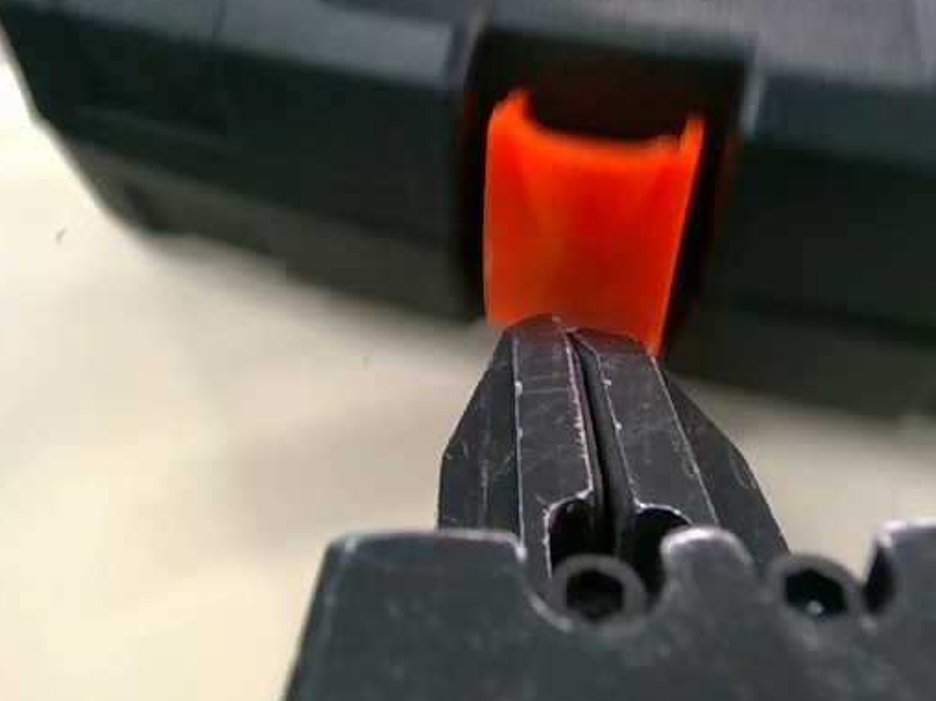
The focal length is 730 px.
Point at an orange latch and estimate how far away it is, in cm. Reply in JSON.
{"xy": [586, 214], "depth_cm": 9.1}
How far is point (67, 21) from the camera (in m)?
0.11
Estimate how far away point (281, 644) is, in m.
0.10
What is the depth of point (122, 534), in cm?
11.5
